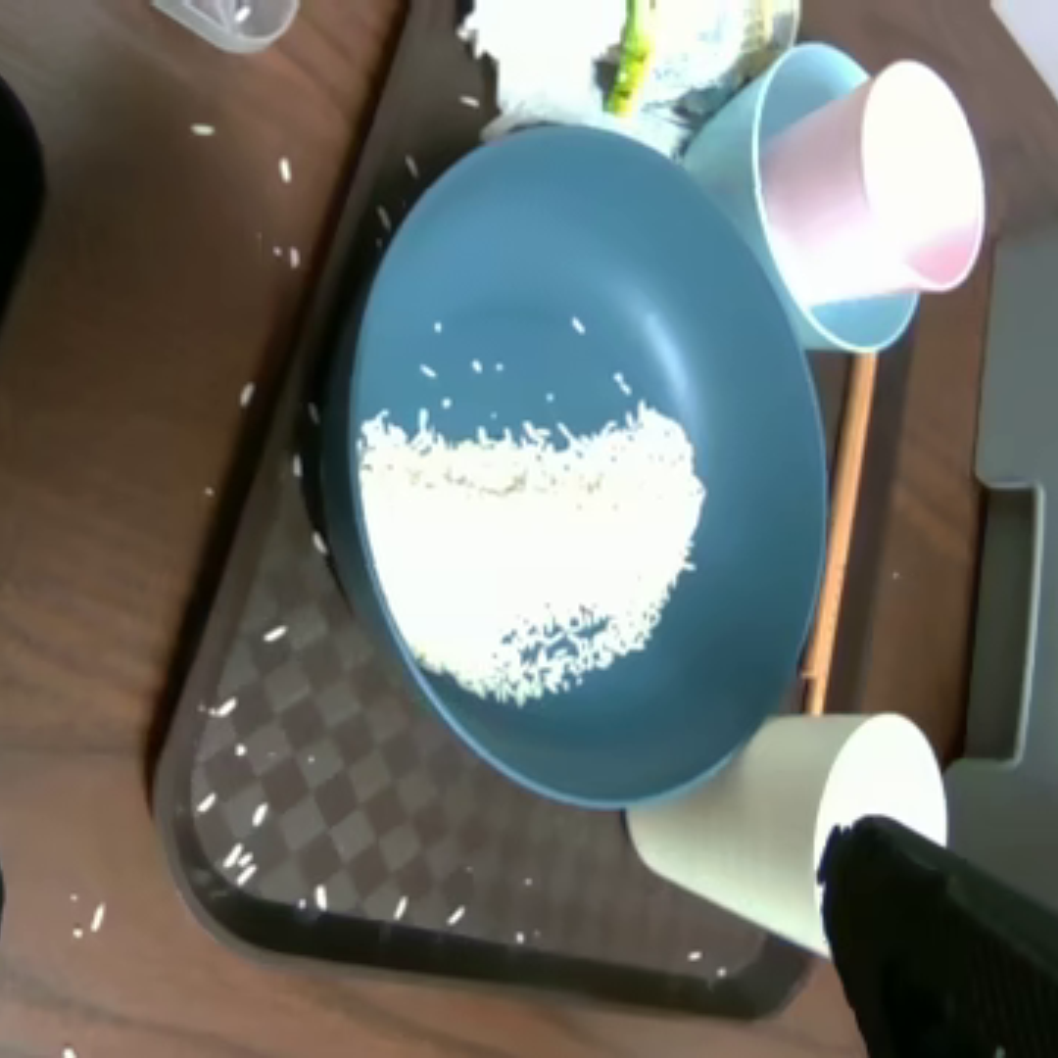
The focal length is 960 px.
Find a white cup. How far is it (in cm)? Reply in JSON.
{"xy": [824, 774], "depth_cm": 28.1}
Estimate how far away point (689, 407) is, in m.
0.359
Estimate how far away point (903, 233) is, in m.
0.340
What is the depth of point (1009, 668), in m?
0.484
